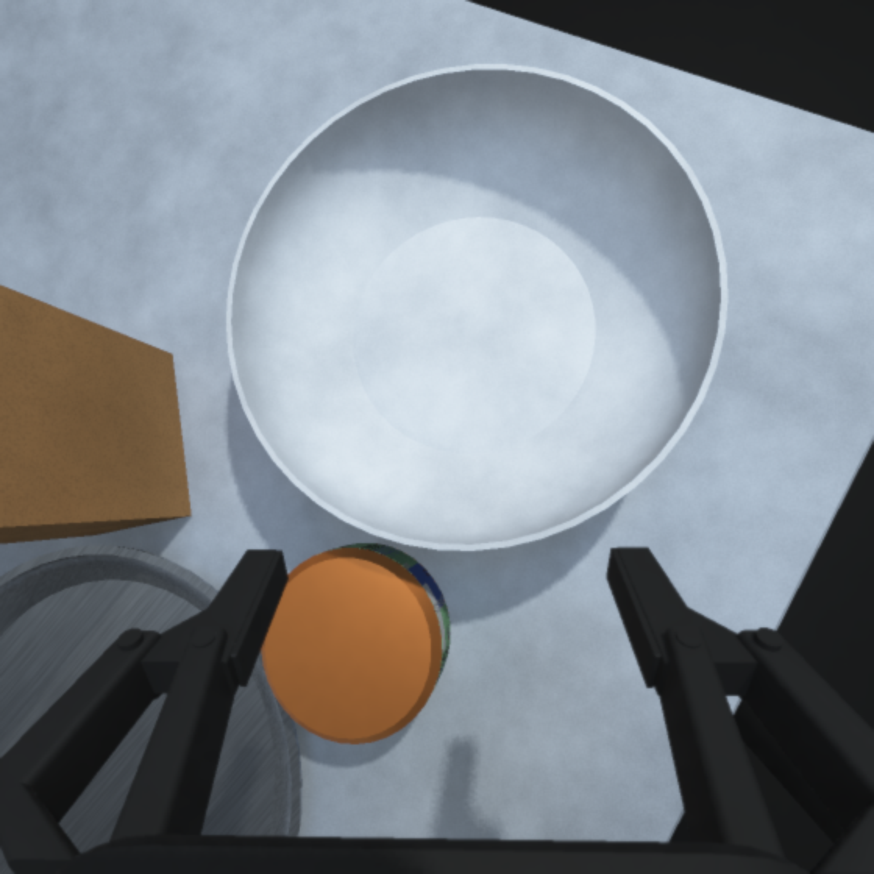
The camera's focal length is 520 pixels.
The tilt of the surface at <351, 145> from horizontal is 75 deg.
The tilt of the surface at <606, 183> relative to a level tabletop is 45 deg.
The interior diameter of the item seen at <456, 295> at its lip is 20.4 centimetres.
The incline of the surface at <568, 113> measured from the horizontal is 77 deg.
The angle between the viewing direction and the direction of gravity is 12 deg.
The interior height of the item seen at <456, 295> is 5.0 centimetres.
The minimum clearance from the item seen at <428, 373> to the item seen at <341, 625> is 1.5 centimetres.
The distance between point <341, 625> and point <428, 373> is 12.7 centimetres.
